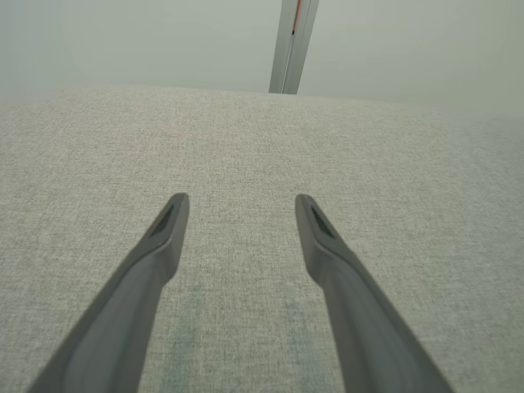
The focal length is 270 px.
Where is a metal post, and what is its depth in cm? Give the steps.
Pixel: (292, 46)
Edge pixels: (276, 43), (307, 48)
Apparent size = √((307 - 276)² + (48 - 43)²) = 31 px
True size ≈ 7.2 cm
Depth = focal length × true size / apparent size = 270 × 7.2 / 31 = 62.7 cm
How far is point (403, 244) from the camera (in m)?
0.166
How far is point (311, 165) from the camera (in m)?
0.220
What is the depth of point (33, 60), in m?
0.590
